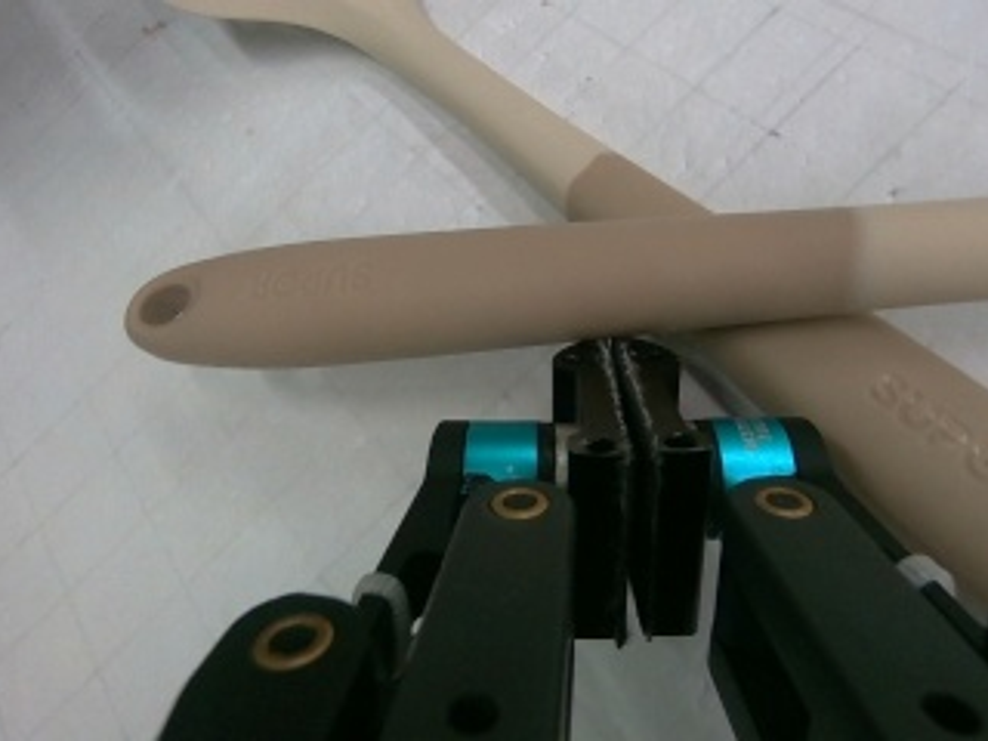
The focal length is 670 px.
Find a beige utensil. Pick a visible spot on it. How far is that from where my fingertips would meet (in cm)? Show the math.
Where the fingertips would meet: at (593, 408), depth ≈ 11.2 cm
Beige utensil: at (350, 301), depth ≈ 10.8 cm
Ahead = object depth − fingertip depth = 10.8 − 11.2 = -0.4 cm
Right of the fingertips ≈ -3.9 cm
Down from the fingertips ≈ -1.7 cm
Distance = √(ahead² + right² + down²) = √((-0.4)² + (-3.9)² + (-1.7)²) = 4.3 cm
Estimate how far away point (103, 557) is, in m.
0.14
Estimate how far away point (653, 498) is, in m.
0.07
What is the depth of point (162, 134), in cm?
18.5
